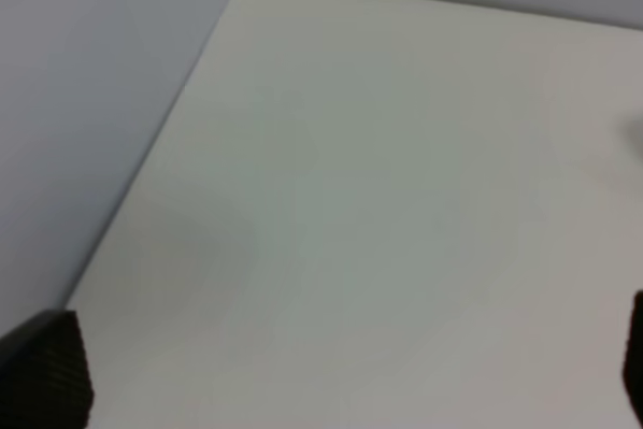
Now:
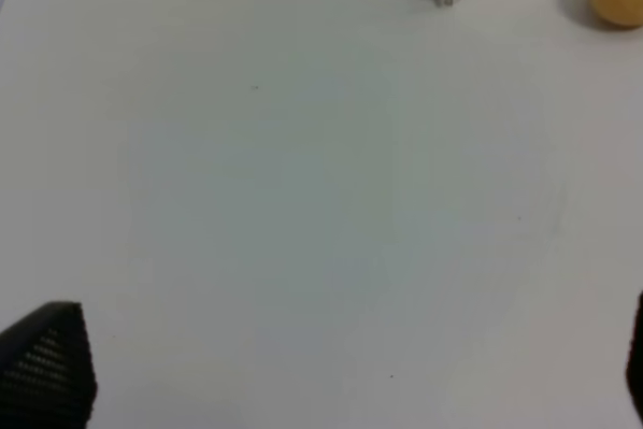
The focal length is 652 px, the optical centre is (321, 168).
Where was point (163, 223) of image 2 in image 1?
[285, 376]
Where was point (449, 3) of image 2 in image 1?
out of view
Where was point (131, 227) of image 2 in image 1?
[253, 367]
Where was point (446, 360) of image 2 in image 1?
out of view
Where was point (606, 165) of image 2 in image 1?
out of view
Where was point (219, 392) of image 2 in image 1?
out of view
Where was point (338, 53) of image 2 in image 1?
[524, 219]
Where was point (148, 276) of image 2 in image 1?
out of view
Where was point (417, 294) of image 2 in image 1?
out of view
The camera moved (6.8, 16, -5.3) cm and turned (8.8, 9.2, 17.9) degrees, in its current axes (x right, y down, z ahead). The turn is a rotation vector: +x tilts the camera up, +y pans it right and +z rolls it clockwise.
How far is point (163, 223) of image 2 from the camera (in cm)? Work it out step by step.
In image 1: (285, 376)
Lens distortion: small
With the camera's turn undone = (285, 376) rotated by (-8.8, -9.2, -17.9) degrees = (262, 514)
Disparity in y = 514 - 223 = 291 px
Pixels from centre = 514 - 168 = 346 px
Depth = (focal length * move down - pixels from centre * move ahead) / disparity = (652 * 16 - 346 * (-5.3)) / 291 = (10432 - (-1833.8)) / 291 = 12265.8 / 291 = 42.2 cm
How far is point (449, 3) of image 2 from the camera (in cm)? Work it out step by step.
In image 1: out of view, so can't triangulate
Estimated depth ~ 53.2 cm
